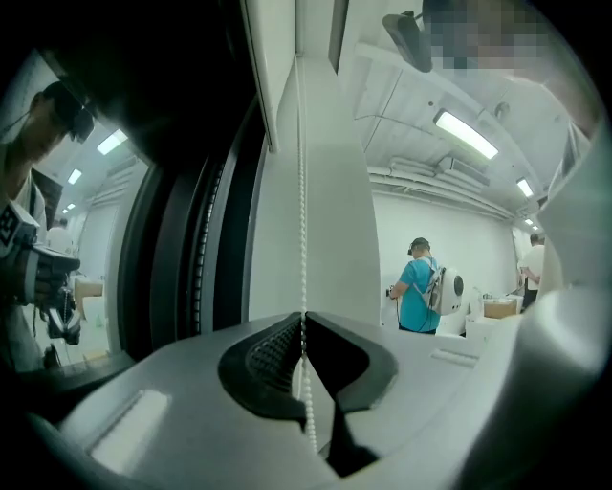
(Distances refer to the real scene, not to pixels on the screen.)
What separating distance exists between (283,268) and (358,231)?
0.148 metres

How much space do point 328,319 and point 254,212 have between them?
216 mm

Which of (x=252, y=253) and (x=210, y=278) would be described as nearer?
(x=210, y=278)

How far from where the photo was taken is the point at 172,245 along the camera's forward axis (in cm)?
15.7

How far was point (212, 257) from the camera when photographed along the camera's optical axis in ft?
0.591

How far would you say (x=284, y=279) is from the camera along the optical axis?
236 millimetres

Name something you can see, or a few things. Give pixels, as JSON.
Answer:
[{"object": "chain", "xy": [301, 191]}, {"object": "blue shirt", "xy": [420, 287]}]

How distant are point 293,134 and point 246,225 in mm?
267

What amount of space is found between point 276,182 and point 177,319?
28.4cm

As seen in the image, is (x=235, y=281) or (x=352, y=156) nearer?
(x=235, y=281)

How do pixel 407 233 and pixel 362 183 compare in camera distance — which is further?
pixel 407 233

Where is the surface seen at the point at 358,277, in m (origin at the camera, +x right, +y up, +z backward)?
(0.093, -0.059, -0.234)

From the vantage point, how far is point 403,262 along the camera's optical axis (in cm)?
177.2

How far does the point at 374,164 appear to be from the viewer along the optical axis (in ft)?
5.765

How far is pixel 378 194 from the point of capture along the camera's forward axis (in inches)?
77.12

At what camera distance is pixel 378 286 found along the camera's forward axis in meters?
0.228

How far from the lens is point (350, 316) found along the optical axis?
0.723 ft

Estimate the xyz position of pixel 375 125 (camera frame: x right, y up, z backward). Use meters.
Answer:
(0.782, 1.278, -1.223)
